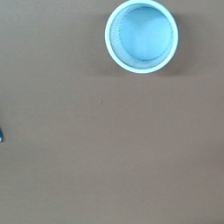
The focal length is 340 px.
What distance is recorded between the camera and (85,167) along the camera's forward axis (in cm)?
58.2

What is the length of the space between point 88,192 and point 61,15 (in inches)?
11.56

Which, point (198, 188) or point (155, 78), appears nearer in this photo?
point (155, 78)

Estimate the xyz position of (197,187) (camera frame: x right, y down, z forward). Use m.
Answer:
(0.146, 0.131, 0.559)

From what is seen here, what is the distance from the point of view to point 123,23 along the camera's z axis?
493 millimetres

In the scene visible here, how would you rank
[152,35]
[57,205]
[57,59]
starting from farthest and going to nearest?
[57,205] → [57,59] → [152,35]

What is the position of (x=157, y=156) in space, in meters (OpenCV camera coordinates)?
(0.077, 0.075, 0.556)

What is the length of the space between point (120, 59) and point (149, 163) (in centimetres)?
20.4

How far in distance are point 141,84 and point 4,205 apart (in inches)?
12.89

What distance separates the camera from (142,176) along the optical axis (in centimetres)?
57.0

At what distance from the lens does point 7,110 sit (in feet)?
1.896

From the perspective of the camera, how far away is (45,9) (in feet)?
1.726

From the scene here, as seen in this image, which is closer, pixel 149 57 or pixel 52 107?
pixel 149 57

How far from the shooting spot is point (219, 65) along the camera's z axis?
50.2 cm

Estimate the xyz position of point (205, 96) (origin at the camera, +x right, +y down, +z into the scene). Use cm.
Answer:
(14.7, -2.4, 51.8)

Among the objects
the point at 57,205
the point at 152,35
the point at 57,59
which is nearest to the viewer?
the point at 152,35

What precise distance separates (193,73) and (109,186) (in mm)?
239

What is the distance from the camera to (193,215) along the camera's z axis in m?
0.573

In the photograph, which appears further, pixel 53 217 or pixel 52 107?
pixel 53 217

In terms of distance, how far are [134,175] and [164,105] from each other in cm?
13.4

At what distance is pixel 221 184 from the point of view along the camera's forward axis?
55.1cm

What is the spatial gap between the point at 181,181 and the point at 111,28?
282mm

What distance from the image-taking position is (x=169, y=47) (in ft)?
1.461
